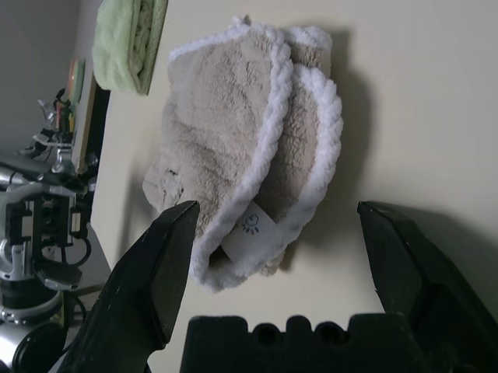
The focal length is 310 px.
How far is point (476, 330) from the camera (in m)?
0.064
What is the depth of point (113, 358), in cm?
6.6
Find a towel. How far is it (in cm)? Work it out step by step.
Position in the image: (239, 109)
Opposite edges: (215, 289), (270, 26)
Apparent span = sqrt((270 - 215)**2 + (289 - 26)**2) = 269 px
True span ~ 12.9 cm
Depth = focal length * true span / apparent span = 310 * 12.9 / 269 = 14.9 cm
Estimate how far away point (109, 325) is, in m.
0.066
